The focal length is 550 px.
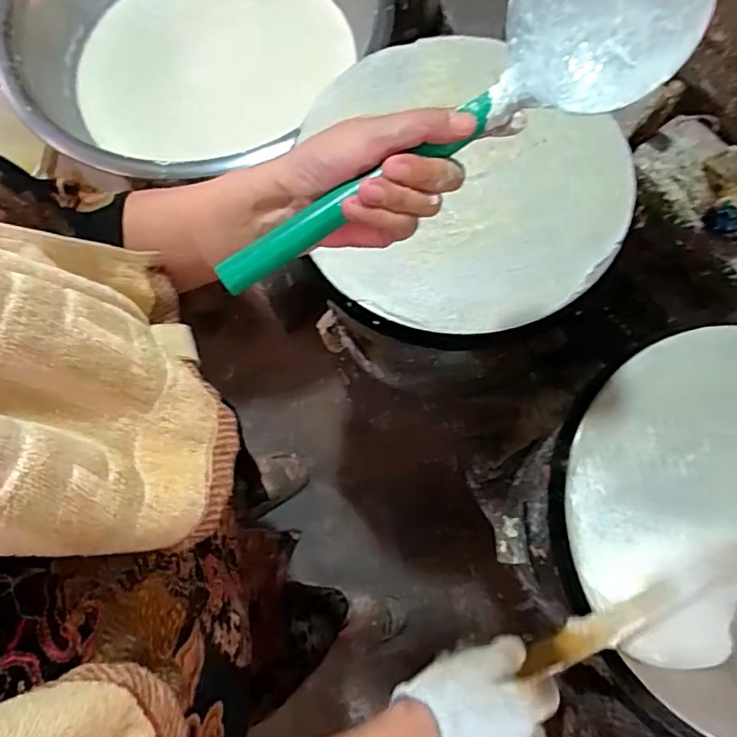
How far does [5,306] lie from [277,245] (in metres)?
0.147

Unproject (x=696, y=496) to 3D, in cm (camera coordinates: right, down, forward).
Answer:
(30.8, 11.9, 52.4)

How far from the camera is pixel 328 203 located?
31.0cm

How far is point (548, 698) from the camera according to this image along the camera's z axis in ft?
1.439

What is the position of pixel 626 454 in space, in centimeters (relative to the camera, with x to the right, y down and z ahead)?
(25.0, 8.2, 53.8)

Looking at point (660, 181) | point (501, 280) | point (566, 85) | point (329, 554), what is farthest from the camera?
point (329, 554)

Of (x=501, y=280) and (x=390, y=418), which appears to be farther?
(x=390, y=418)

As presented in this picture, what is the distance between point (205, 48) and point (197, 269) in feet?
3.661

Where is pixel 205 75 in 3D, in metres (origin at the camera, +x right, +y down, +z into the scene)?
(-0.383, -0.689, 1.266)

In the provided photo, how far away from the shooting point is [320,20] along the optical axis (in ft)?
3.732

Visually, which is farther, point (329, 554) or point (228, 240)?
point (329, 554)

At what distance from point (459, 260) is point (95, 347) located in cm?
43.5

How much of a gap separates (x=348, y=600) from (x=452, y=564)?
0.828ft

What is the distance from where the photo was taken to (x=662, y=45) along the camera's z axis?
30.0 centimetres

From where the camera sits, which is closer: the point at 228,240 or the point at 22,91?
the point at 228,240

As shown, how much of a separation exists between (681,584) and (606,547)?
0.063m

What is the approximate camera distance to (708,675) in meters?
0.485

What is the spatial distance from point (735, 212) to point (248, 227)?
0.642 meters

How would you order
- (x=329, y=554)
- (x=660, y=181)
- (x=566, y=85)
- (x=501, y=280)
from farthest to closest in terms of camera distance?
(x=329, y=554)
(x=660, y=181)
(x=501, y=280)
(x=566, y=85)

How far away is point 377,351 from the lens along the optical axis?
824 millimetres

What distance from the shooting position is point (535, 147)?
62.6 centimetres

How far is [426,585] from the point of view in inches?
50.29

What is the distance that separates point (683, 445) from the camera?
533 millimetres
